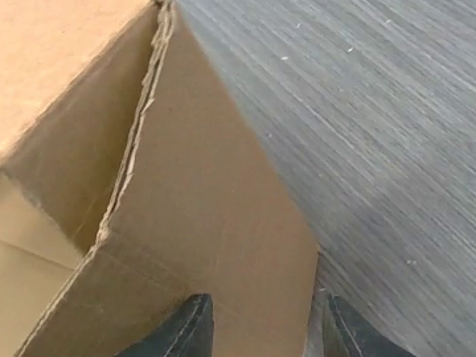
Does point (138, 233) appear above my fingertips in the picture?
Yes.
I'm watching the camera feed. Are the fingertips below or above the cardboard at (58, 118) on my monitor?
In the photo, the fingertips are below the cardboard at (58, 118).
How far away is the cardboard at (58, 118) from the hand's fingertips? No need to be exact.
Estimated at 7 centimeters.
